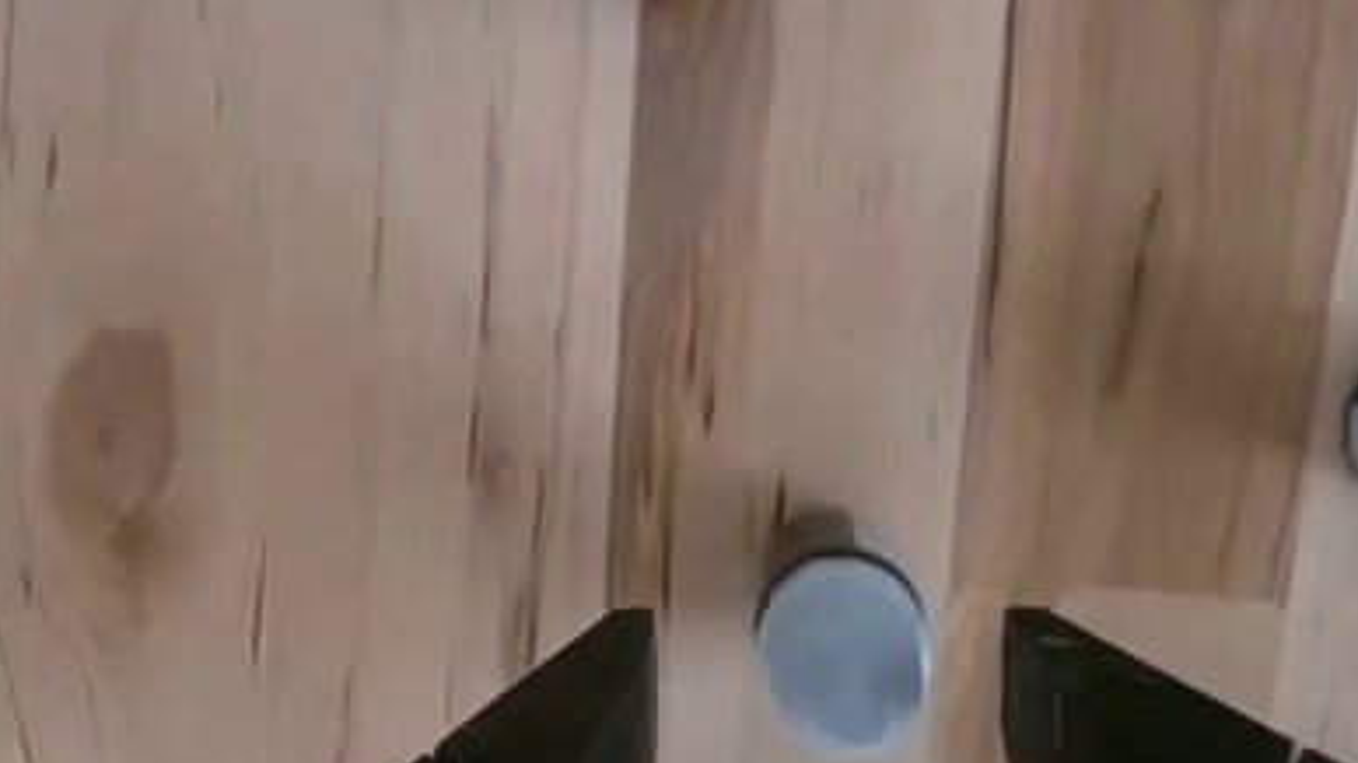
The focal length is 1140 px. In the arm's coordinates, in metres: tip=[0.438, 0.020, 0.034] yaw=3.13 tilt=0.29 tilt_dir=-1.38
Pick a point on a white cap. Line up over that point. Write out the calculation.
White cap: at (841, 642)
Going straight down, the gripper lands at: (845, 635)
Gap right in the picture ≈ 0.000 m
Gap up in the picture ≈ -0.001 m
Picture right, in the arm's axes = (cos(yaw), sin(yaw)) = (cos(3.13), sin(3.13)) = (-1.000, 0.012)
Picture up, in the arm's axes = (-sin(yaw), cos(yaw)) = (-0.012, -1.000)
Move = gap right × picture right + gap up × picture up = 0.000 × (-1.000, 0.012) + (-0.001) × (-0.012, -1.000) = (0.000, 0.001) m
Goal = tip + move = (0.438, 0.020) + (0.000, 0.001) = (0.438, 0.021) m
Distance to move = √(0.000² + 0.001²) = 0.001 m
Lined up before moving (within 0.02 m)? 0.001 < 0.02, so yes
